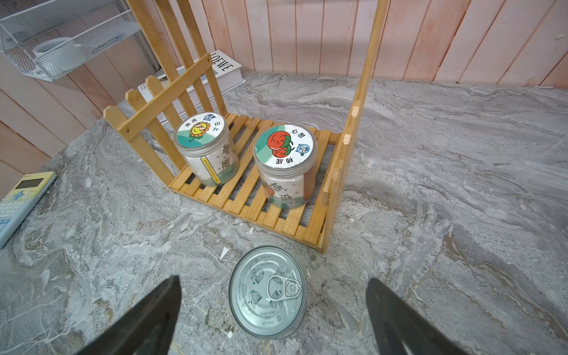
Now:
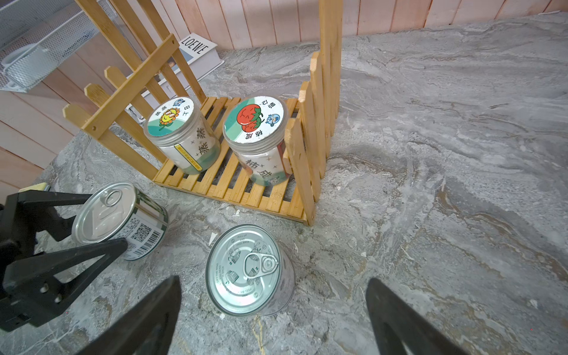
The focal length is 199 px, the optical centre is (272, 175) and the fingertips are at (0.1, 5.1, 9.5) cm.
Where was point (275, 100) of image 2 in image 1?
[305, 131]
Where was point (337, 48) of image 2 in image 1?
[366, 93]
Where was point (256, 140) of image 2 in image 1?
[286, 166]
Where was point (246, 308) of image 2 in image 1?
[268, 331]
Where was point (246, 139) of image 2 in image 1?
[277, 164]
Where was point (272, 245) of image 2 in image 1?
[296, 271]
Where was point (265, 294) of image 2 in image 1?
[288, 319]
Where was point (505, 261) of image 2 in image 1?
[507, 312]
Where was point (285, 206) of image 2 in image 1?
[300, 231]
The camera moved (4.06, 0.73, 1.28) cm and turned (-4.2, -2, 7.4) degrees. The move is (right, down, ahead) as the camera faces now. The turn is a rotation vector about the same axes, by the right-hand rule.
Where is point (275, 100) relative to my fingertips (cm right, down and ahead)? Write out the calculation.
Same point in image 1: (305, 131)
Lens distortion: small
Without the rotation = (305, 131) rotated by (4.2, 2, -7.4) degrees = (306, 111)
Shift in x = 306 - 275 = 31 px
Pixels from centre = 306 - 272 = 34 px
Depth = (focal length * move right - pixels from centre * move ahead) / shift = (199 * 4.06 - 34 * 1.28) / 31 = (807.94 - 43.52) / 31 = 764.42 / 31 = 24.7 cm
Right of the camera ~ 0.4 cm
Down from the camera ~ -8.6 cm
Offset = (right, down, depth) - fingertips = (0.4, -8.6, 24.7) - (0.1, 5.1, 9.5) = (0.3, -13.7, 15.2) cm
Between the fingers? no
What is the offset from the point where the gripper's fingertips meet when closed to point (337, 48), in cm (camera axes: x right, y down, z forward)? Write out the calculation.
Same point in image 1: (366, 93)
Lens distortion: small
Without the rotation = (366, 93) rotated by (4.2, 2, -7.4) degrees = (365, 61)
Shift in x = 365 - 337 = 28 px
Pixels from centre = 365 - 272 = 93 px
Depth = (focal length * move right - pixels from centre * move ahead) / shift = (199 * 4.06 - 93 * 1.28) / 28 = (807.94 - 119.04) / 28 = 688.9 / 28 = 24.6 cm
Right of the camera ~ 8.1 cm
Down from the camera ~ -14.6 cm
Offset = (right, down, depth) - fingertips = (8.1, -14.6, 24.6) - (0.1, 5.1, 9.5) = (8.0, -19.7, 15.1) cm
Between the fingers? no
